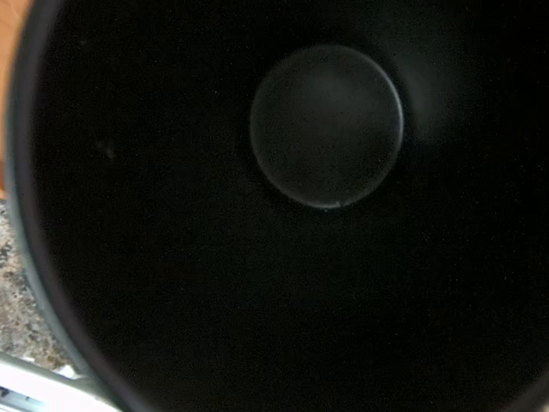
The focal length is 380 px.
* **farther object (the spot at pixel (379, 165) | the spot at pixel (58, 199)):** the spot at pixel (379, 165)
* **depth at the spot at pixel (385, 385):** 3 inches
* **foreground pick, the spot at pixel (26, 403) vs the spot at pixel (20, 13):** the spot at pixel (20, 13)
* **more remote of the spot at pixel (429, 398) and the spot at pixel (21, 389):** the spot at pixel (21, 389)
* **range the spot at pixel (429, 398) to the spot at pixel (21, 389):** 8 inches
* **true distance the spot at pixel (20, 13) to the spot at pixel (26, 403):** 6 inches
